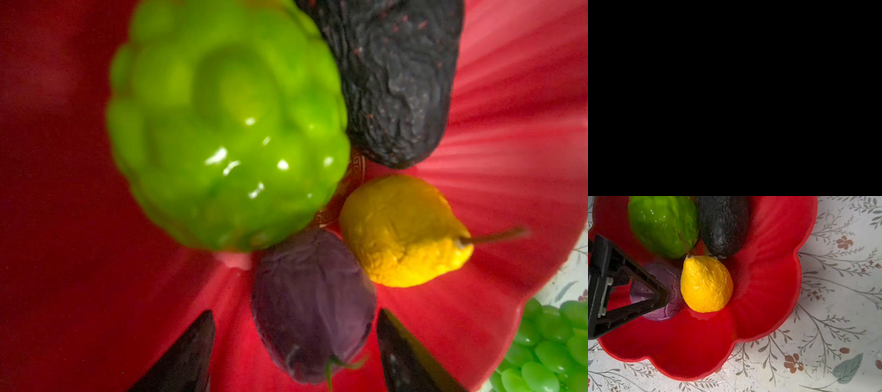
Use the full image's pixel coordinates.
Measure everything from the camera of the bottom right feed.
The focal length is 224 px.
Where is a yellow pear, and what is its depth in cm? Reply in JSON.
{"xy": [707, 285], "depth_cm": 20.6}
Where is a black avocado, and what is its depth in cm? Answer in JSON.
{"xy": [722, 210], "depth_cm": 21.1}
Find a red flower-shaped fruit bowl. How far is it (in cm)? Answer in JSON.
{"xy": [772, 234], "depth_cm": 23.6}
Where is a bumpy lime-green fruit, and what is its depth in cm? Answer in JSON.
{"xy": [662, 213], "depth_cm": 21.2}
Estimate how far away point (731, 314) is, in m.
0.237
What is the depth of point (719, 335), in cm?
22.5
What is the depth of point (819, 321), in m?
0.224
